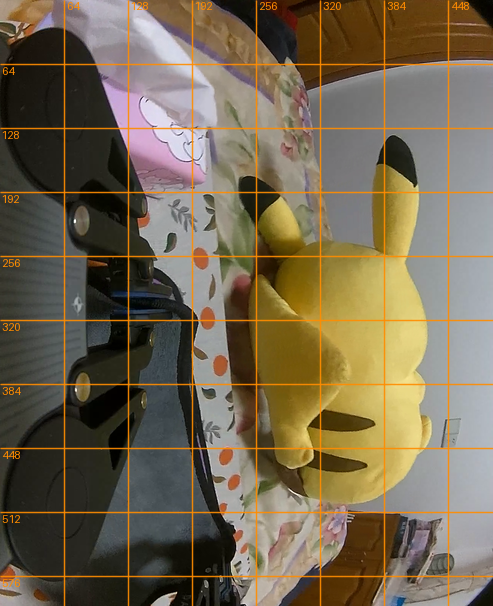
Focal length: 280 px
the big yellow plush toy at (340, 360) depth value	8.7in
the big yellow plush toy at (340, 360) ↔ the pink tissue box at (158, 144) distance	8.3in
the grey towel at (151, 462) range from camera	7.2in
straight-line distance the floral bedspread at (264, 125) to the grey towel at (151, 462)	20.4in
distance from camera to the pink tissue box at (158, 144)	5.9in
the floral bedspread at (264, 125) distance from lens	16.8in
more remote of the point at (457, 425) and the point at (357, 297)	the point at (457, 425)
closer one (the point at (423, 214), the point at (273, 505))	the point at (273, 505)
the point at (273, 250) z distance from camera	15.7in
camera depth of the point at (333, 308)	11.1in
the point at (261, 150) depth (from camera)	16.6in
